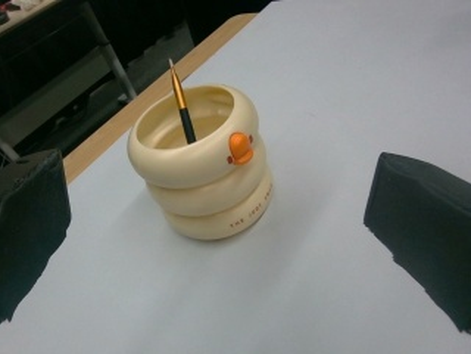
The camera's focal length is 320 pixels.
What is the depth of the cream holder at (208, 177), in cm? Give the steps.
Real size ~ 9.0 cm
Edge pixels: (148, 182), (263, 144)
Apparent size = sqrt((263 - 148)**2 + (182 - 144)**2) = 121 px
Depth = focal length * real size / apparent size = 320 * 9.0 / 121 = 23.8 cm
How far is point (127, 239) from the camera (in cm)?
30.5
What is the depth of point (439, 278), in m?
0.070
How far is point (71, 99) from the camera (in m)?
1.846
